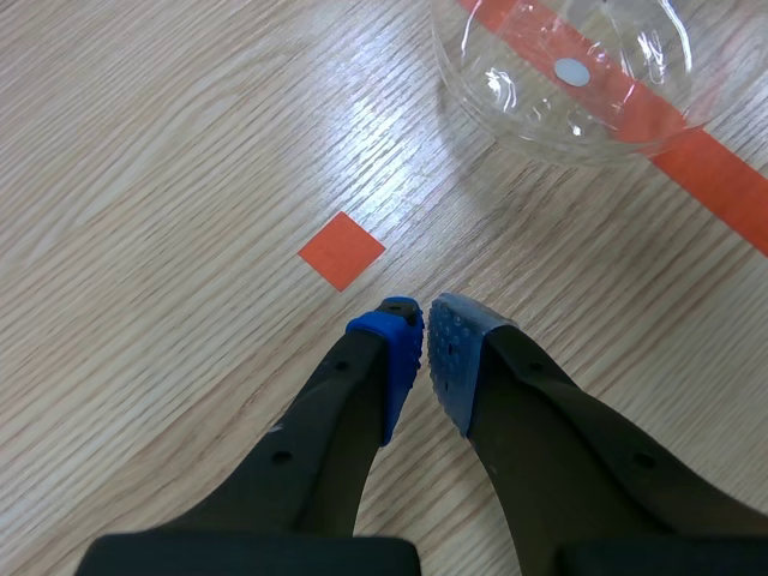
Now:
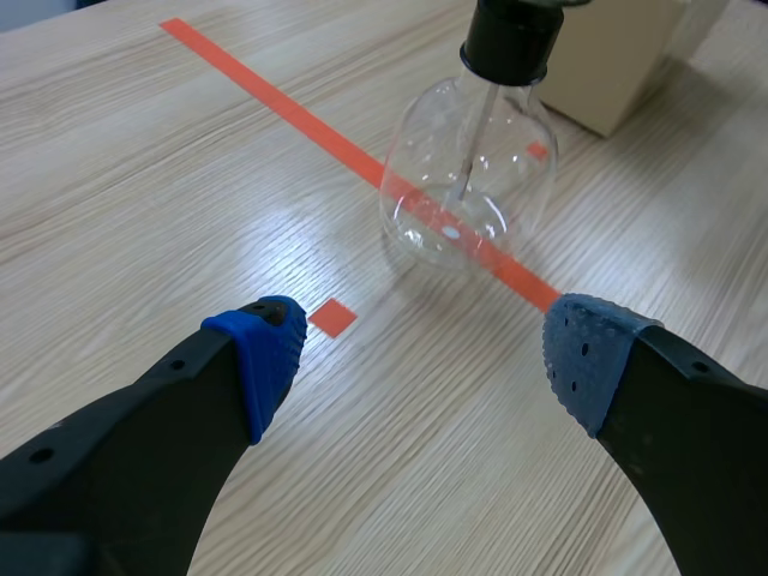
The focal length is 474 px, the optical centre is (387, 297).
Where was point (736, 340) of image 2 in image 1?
out of view
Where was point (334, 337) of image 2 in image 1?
[341, 289]
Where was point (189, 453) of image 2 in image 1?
on the gripper
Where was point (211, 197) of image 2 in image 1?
[150, 25]
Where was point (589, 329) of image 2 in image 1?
on the gripper
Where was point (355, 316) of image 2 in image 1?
[381, 248]
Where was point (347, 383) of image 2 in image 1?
hidden
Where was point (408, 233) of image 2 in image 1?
[488, 77]
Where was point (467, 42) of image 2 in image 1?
out of view
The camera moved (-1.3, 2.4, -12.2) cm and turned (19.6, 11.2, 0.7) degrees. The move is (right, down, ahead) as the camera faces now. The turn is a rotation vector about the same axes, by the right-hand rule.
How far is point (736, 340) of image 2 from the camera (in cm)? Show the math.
In image 1: out of view, so can't triangulate
Depth by eye ≈ 27.7 cm
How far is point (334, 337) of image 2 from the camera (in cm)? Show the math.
In image 1: (341, 289)
Lens distortion: small
Without the rotation = (341, 289) rotated by (-19.6, -11.2, -0.7) degrees = (239, 462)
Disparity in y = 462 - 337 = 125 px
Pixels from centre = 462 - 297 = 165 px
Depth = (focal length * move down - pixels from centre * move ahead) / disparity = (474 * 2.4 - 165 * (-12.2)) / 125 = (1137.6 - (-2013)) / 125 = 3150.6 / 125 = 25.2 cm
